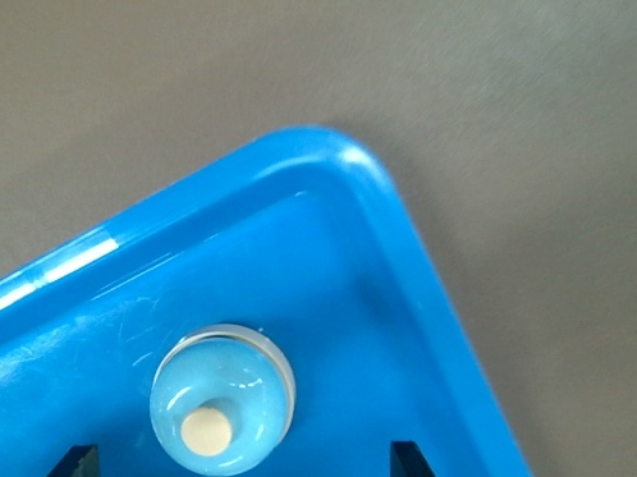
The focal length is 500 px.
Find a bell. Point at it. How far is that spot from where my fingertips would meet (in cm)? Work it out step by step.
Where the fingertips would meet: pixel (244, 452), depth ≈ 16.4 cm
Bell: pixel (220, 402), depth ≈ 19.5 cm
Forward = object depth − fingertip depth = 19.5 − 16.4 = 3.1 cm
Right of the fingertips ≈ -1.1 cm
Down from the fingertips ≈ -0.8 cm
Total distance = √(forward² + right² + down²) = √(3.1² + (-1.1)² + (-0.8)²) = 3.4 cm
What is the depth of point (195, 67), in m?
0.215
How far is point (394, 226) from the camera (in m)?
0.186
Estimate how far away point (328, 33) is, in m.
0.208
